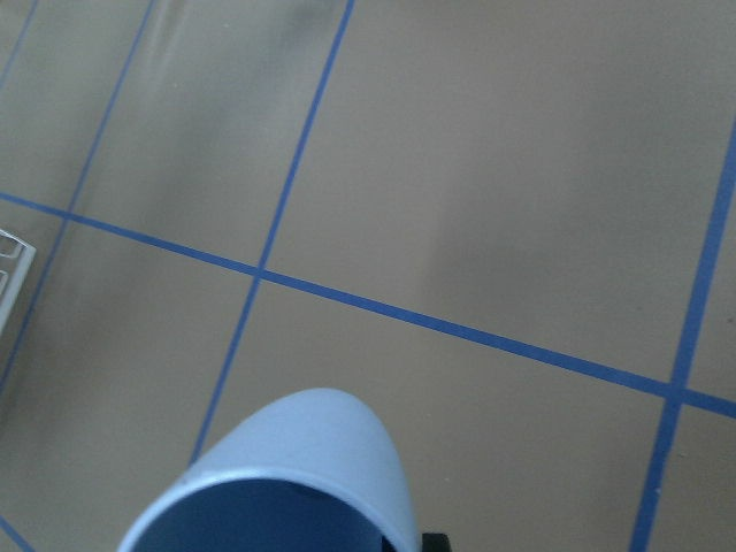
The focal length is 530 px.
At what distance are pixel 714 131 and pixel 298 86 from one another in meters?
0.417

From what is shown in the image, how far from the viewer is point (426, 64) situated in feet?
1.735

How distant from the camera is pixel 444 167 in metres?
0.488

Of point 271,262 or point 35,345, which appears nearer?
point 271,262

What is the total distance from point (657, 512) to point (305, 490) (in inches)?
10.51

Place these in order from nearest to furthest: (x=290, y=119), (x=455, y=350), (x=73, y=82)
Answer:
1. (x=455, y=350)
2. (x=290, y=119)
3. (x=73, y=82)

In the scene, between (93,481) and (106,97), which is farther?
(106,97)

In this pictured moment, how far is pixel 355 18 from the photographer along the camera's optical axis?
0.592 metres

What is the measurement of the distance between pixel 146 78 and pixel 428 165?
0.500m

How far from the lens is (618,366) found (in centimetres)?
37.6

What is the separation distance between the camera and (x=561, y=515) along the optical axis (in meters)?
0.368

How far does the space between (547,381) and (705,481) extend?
11.3 cm

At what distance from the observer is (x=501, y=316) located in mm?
426

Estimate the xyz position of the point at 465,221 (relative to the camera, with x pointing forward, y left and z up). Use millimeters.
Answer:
(464, -85, 46)

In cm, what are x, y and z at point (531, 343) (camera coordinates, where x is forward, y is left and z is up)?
(40.9, -12.6, -5.3)

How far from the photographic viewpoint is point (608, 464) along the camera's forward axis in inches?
14.28

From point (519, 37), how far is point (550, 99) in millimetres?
76

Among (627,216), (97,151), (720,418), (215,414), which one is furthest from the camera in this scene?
(97,151)

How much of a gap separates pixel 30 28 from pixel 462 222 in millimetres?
1010

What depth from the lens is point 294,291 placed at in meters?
0.535

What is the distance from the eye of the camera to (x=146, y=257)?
0.665 meters

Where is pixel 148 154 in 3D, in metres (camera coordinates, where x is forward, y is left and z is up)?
(0.718, 0.297, 0.162)

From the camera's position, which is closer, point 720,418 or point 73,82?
point 720,418
